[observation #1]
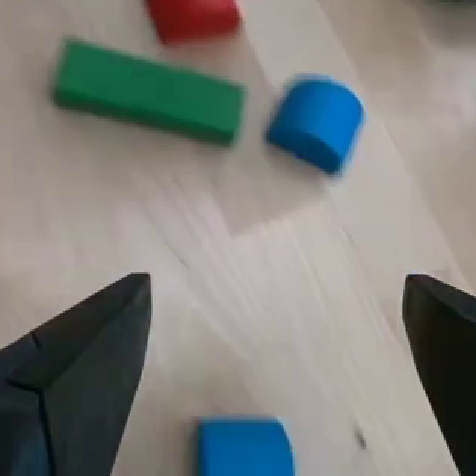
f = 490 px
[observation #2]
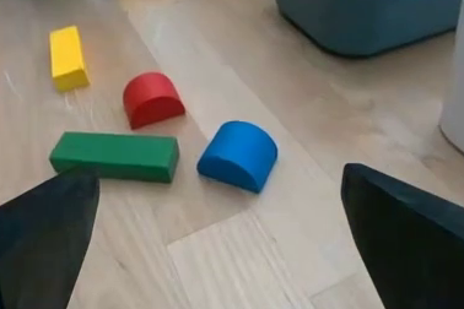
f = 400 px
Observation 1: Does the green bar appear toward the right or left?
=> left
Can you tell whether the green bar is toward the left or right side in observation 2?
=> left
